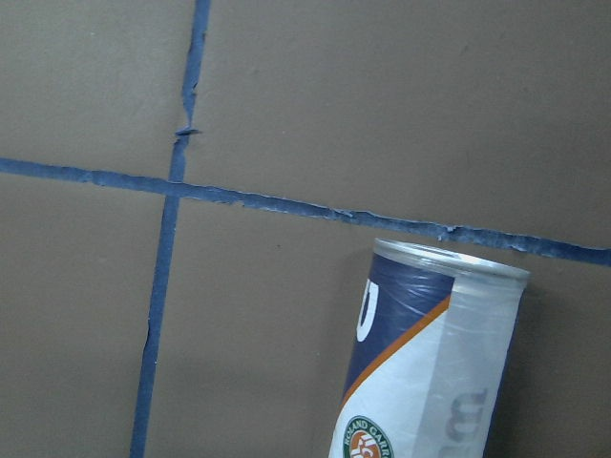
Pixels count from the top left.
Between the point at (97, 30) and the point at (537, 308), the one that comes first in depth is the point at (537, 308).
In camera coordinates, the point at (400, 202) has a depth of 26.6 centimeters.
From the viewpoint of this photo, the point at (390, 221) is 26.7 centimeters away.
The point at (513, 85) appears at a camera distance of 25.5 centimeters.
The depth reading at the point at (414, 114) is 26.4 centimeters.
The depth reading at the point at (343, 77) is 27.0 centimeters.
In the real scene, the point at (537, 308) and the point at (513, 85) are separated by 12.9 centimeters, point to point.
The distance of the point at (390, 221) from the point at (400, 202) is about 1.3 centimeters.
